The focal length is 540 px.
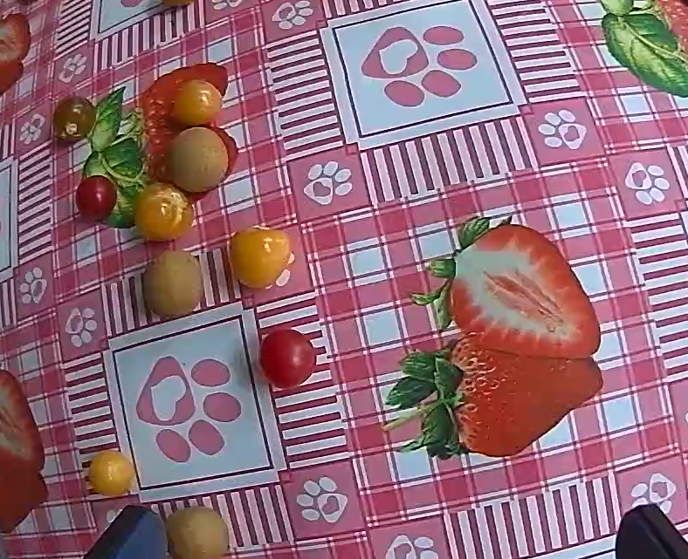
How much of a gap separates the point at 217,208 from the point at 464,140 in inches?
4.20

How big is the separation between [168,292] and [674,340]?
19.7 cm

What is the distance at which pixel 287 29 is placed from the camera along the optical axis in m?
0.238

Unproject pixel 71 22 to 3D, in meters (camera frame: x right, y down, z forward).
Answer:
(-0.170, -0.165, 0.276)

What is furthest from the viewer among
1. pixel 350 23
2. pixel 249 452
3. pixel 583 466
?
pixel 350 23

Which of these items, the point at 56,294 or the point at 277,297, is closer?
the point at 277,297

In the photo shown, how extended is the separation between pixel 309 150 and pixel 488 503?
15.9cm

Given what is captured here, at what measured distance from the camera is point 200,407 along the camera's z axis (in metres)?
0.212

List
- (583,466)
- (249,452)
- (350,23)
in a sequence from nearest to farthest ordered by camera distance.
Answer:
(583,466) < (249,452) < (350,23)

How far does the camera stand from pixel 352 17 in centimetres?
23.3

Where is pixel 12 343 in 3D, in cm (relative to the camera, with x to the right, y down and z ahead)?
(-17.3, 2.6, 24.0)

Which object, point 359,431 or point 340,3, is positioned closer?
point 359,431

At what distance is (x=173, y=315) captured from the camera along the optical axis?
0.206m

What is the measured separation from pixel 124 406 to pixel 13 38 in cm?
26.5

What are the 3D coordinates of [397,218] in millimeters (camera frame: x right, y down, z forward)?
(21, -24, 210)

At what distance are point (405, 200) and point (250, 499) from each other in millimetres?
135

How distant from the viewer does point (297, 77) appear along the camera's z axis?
23.1cm

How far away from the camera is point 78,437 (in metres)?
0.222

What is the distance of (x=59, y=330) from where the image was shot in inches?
9.21

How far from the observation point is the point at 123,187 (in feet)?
0.785

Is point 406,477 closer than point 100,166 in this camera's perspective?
Yes

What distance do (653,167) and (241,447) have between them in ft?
0.672

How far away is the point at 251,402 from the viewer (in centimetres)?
20.8
